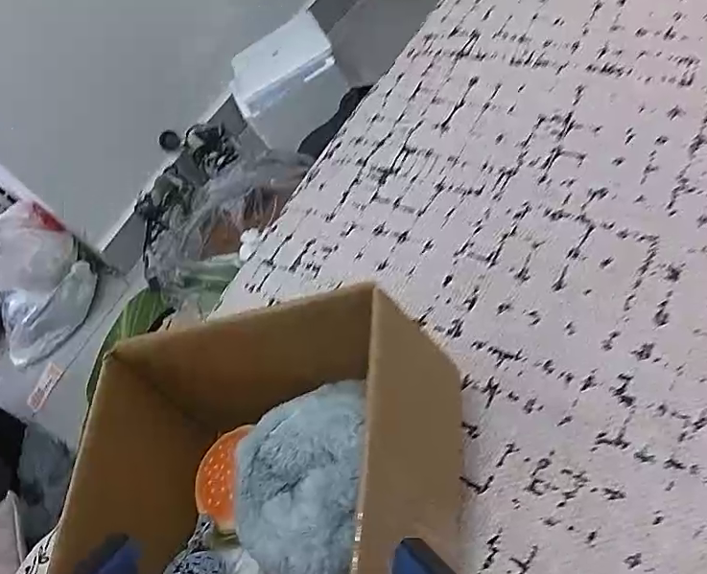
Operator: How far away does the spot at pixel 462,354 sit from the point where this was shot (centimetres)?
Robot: 35.7 centimetres
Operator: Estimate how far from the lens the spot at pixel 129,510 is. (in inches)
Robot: 13.0 inches
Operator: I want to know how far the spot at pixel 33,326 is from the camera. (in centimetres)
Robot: 132.3 centimetres
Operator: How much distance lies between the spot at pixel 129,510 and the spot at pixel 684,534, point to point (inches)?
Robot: 10.1 inches
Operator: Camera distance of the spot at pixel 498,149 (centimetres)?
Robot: 42.2 centimetres
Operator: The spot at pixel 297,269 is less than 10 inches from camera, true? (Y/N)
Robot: N
